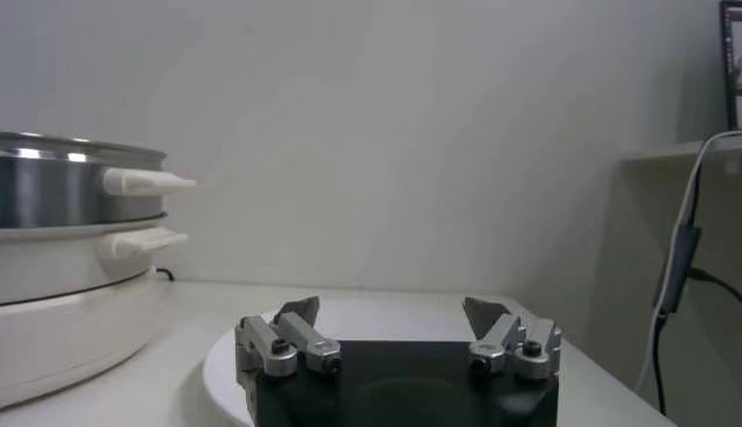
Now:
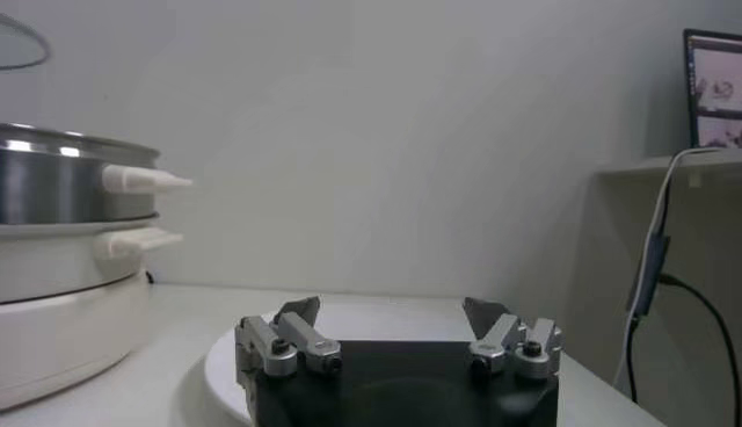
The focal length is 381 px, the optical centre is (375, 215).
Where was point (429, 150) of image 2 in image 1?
[441, 142]
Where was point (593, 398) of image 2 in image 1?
[608, 402]
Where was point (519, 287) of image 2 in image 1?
[539, 282]
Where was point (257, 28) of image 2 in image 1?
[265, 25]
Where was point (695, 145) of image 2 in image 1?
[732, 127]
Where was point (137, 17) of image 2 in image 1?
[149, 21]
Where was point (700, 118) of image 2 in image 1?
[739, 98]
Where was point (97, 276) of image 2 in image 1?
[104, 276]
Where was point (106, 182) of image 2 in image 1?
[107, 185]
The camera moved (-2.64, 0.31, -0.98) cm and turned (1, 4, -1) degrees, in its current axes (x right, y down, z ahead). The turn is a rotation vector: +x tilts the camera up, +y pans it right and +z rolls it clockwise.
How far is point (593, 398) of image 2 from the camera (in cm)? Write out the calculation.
In image 1: (608, 402)
Lens distortion: small
With the camera's turn undone = (608, 402) rotated by (-1, -4, 1) degrees = (572, 407)
Parallax in x = 572 - 593 = -21 px
Pixels from centre = 572 - 375 = 197 px
Depth = (focal length × move right - pixels from centre × move ahead) / parallax = (381 × (-2.64) - 197 × (-0.98)) / (-21) = (-1005.84 - (-193.06)) / (-21) = -812.78 / (-21) = 38.7 cm
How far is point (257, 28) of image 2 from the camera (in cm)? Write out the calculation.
In image 1: (265, 25)
Lens distortion: small
With the camera's turn undone = (265, 25) rotated by (-1, -4, 1) degrees = (240, 27)
Parallax in x = 240 - 257 = -17 px
Pixels from centre = 240 - 375 = -135 px
Depth = (focal length × move right - pixels from centre × move ahead) / parallax = (381 × (-2.64) - (-135) × (-0.98)) / (-17) = (-1005.84 - 132.3) / (-17) = -1138.14 / (-17) = 66.9 cm
